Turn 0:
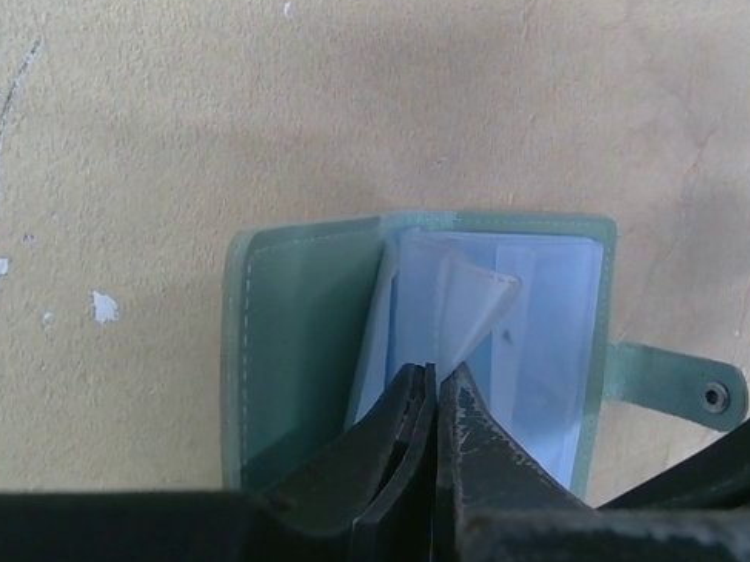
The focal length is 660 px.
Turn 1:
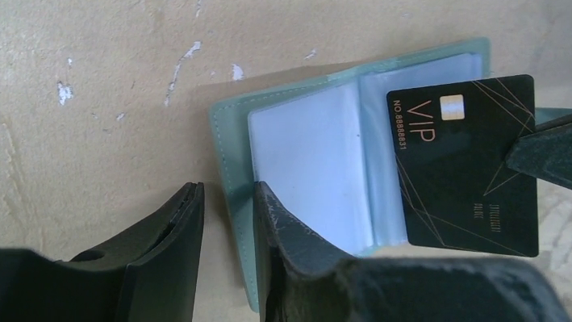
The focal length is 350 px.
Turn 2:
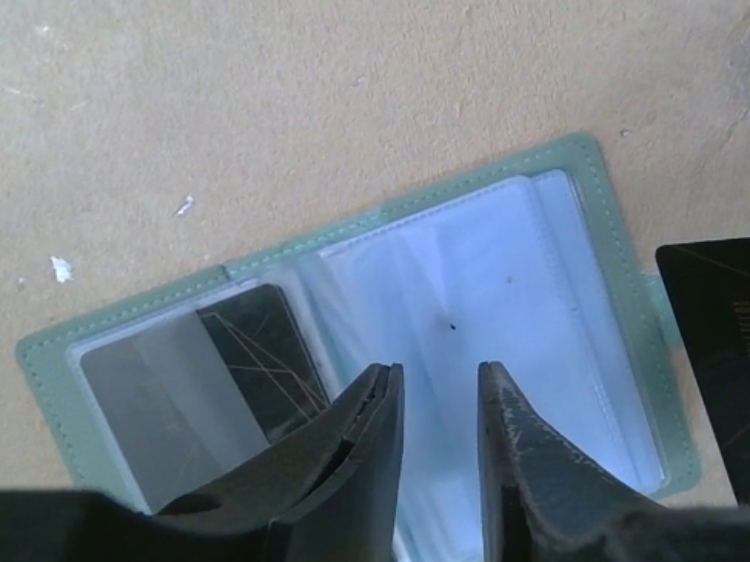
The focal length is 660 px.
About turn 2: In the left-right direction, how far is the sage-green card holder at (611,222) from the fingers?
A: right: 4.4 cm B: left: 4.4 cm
A
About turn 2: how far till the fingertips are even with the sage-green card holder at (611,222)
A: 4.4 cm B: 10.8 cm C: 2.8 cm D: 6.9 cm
A
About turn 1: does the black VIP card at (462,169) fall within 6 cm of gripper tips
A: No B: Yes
A
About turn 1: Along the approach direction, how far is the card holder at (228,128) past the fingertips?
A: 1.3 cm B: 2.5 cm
B
